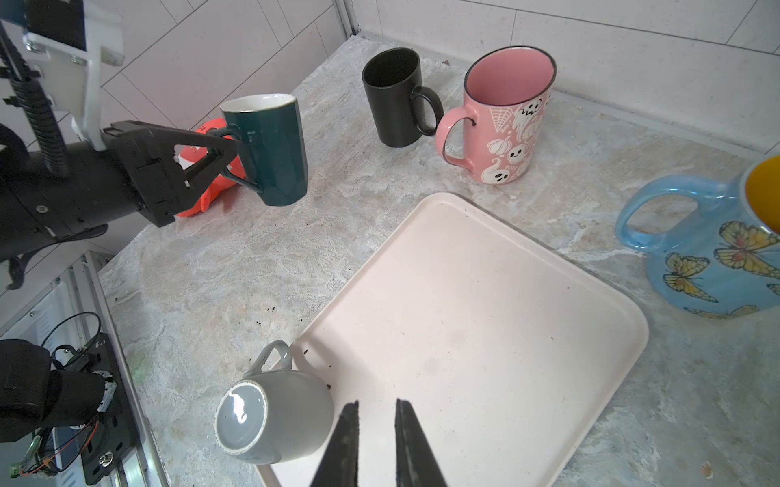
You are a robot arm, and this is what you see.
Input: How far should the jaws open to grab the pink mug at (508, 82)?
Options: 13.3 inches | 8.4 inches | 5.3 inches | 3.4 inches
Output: 3.4 inches
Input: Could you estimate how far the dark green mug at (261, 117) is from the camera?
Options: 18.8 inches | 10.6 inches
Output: 10.6 inches
